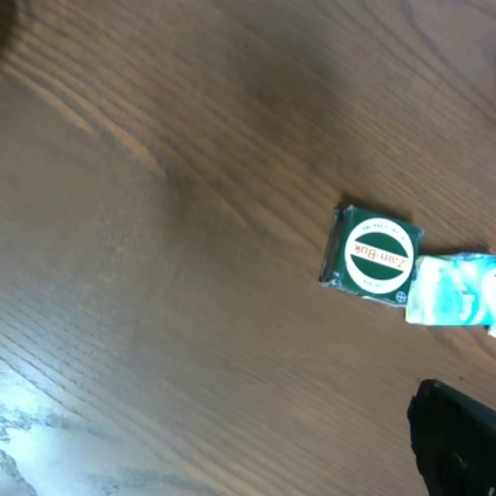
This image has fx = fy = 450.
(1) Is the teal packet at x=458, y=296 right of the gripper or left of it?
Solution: Right
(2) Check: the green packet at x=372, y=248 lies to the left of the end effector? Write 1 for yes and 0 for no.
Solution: 0
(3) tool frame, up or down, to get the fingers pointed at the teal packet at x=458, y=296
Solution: Down
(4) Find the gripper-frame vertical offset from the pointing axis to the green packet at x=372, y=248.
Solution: Down 7.3 centimetres
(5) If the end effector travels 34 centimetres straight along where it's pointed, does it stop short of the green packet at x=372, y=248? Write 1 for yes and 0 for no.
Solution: 0
